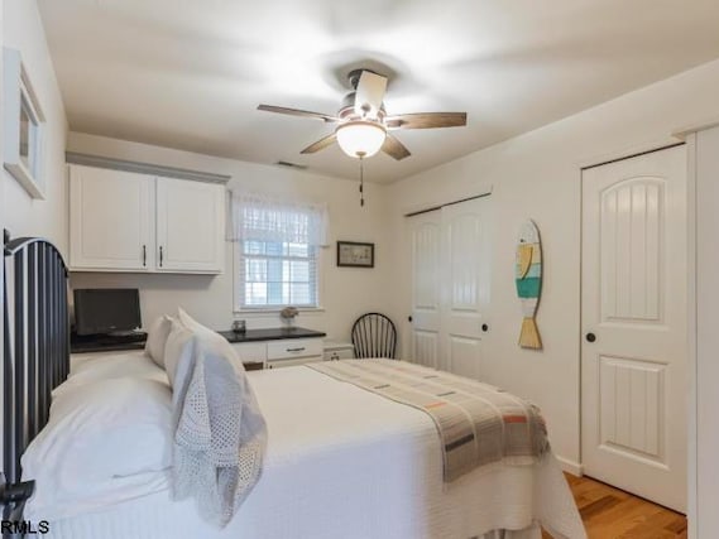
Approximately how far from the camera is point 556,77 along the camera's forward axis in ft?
7.68

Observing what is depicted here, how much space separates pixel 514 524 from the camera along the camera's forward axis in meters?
1.69

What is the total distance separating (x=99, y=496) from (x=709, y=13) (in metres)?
2.88

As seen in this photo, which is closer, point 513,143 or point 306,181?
point 513,143

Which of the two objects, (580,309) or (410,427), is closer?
(410,427)

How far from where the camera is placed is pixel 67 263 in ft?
9.23

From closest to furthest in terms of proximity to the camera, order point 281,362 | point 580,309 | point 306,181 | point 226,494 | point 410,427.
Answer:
point 226,494 → point 410,427 → point 580,309 → point 281,362 → point 306,181

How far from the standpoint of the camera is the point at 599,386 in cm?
269

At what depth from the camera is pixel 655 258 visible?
7.99ft

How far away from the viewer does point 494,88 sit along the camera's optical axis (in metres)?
2.48

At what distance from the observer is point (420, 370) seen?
2.49 meters

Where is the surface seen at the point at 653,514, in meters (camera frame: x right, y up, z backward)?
(1.66, -1.38, -2.32)

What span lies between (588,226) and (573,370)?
99 centimetres

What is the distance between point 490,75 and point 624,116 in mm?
968

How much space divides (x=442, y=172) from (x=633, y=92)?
5.63 ft

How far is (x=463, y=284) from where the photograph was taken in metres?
3.76

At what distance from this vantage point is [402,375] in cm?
236

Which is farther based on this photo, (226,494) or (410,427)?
(410,427)

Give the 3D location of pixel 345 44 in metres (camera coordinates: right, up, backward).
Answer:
(-0.07, 1.10, -2.02)

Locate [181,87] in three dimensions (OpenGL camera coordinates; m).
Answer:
(-1.06, 1.09, -2.46)

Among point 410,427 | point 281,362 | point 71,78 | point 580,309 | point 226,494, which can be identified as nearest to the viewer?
point 226,494

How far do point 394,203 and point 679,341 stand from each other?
117 inches

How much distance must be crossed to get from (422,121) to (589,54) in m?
0.89
